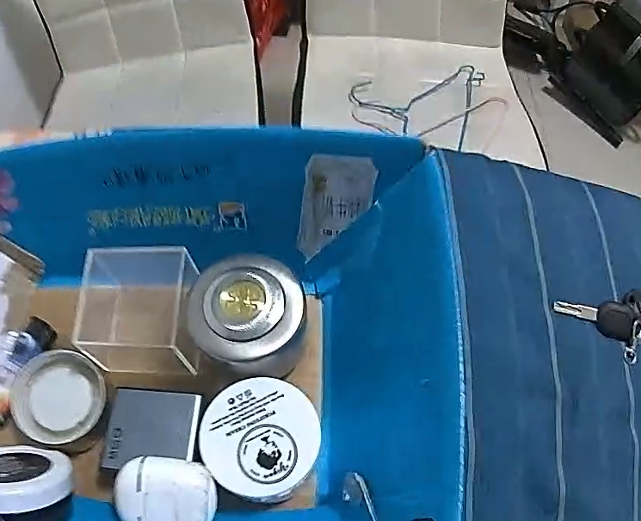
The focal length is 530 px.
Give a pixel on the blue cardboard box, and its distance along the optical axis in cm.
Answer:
(390, 311), 28.2 cm

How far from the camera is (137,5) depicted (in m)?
0.899

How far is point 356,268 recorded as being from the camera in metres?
0.329

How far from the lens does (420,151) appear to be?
0.932 feet

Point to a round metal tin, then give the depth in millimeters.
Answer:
(248, 319), 286 millimeters

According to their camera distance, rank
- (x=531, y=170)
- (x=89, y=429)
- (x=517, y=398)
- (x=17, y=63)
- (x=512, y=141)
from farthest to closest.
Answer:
(x=17, y=63) > (x=512, y=141) > (x=531, y=170) > (x=517, y=398) > (x=89, y=429)

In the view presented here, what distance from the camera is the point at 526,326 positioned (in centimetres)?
35.5

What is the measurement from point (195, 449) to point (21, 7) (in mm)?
1184

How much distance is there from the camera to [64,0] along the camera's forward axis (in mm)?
857

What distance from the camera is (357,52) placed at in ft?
3.176

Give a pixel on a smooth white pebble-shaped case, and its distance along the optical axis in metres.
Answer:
(163, 494), 0.244 metres

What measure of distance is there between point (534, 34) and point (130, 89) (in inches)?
52.73

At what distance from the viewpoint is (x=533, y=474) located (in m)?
0.304

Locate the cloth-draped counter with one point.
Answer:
(596, 483)

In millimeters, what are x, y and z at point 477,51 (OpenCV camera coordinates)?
(328, -428, 983)

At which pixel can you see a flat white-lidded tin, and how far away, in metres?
(261, 440), 0.266 metres

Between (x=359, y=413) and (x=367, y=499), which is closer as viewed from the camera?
(x=367, y=499)

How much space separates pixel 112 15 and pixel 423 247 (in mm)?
908

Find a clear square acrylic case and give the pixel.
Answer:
(136, 311)

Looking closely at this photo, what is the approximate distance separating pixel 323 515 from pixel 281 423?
0.189 feet

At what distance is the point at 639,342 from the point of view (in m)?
0.352

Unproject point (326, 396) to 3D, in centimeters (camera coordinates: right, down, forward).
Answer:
(0.5, 8.2, 31.6)

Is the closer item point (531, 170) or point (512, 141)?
point (531, 170)
